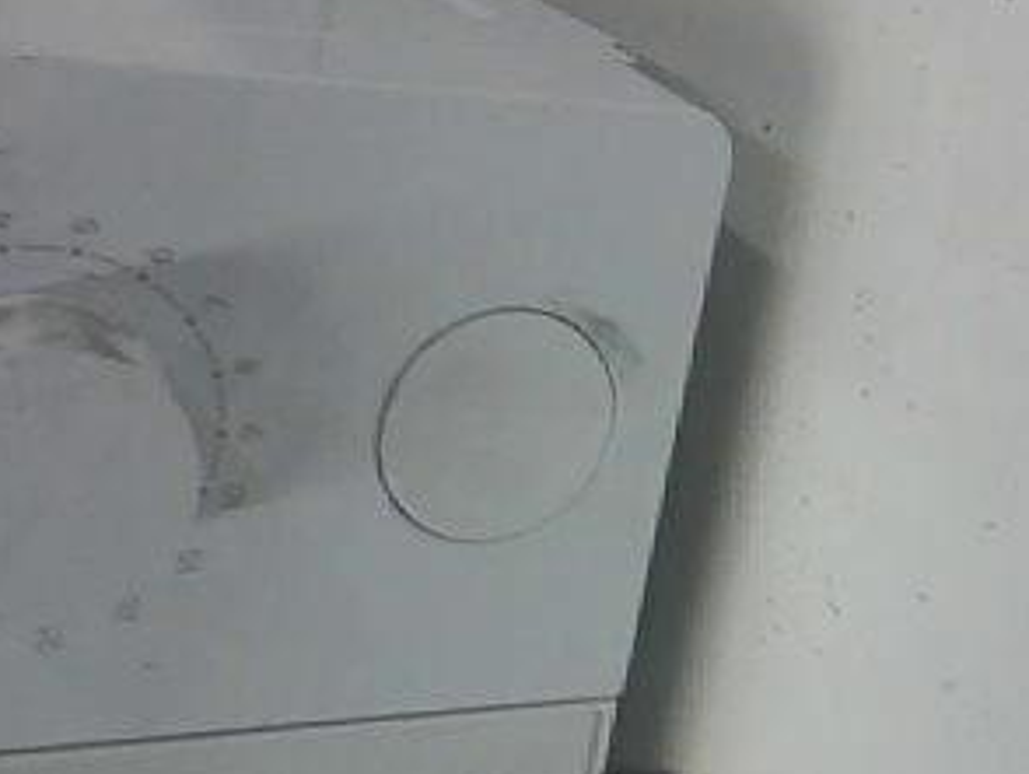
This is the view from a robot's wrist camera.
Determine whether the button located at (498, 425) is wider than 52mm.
no
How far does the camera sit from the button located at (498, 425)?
23.8cm, roughly.
